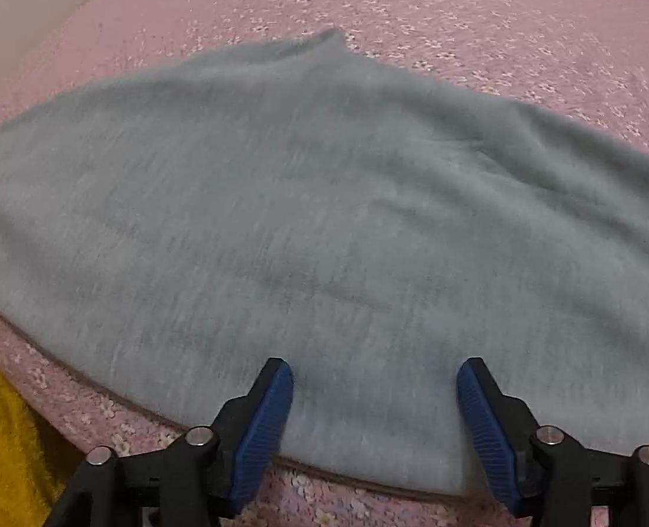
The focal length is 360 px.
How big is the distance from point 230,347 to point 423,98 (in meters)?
0.144

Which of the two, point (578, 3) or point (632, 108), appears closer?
point (632, 108)

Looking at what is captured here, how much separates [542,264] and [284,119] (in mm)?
133

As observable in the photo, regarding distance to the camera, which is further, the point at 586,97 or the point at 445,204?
the point at 586,97

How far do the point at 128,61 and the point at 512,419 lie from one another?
34.5cm

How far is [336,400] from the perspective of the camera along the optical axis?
0.114m

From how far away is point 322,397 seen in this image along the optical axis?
115mm

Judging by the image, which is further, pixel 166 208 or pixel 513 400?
pixel 166 208

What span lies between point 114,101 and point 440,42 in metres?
0.223

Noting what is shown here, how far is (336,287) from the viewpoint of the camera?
130 millimetres

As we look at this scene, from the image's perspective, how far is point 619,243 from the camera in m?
0.120

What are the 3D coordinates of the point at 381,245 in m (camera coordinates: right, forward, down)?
(0.021, 0.135, -0.007)

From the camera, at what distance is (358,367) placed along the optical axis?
0.117 metres

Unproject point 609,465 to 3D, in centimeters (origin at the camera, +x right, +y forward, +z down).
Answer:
(6.3, 5.3, 4.6)

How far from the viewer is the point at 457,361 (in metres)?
0.114

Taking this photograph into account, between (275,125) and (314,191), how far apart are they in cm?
4.6

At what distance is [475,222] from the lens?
13.3cm

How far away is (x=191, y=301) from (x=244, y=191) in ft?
0.169

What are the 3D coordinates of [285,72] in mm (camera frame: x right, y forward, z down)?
(-24, 177, -103)

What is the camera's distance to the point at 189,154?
166 millimetres

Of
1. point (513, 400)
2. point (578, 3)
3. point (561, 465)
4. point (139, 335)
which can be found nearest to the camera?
point (561, 465)

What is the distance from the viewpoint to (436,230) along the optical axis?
0.441ft

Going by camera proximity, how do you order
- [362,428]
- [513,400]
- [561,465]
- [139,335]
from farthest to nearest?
[139,335], [362,428], [513,400], [561,465]
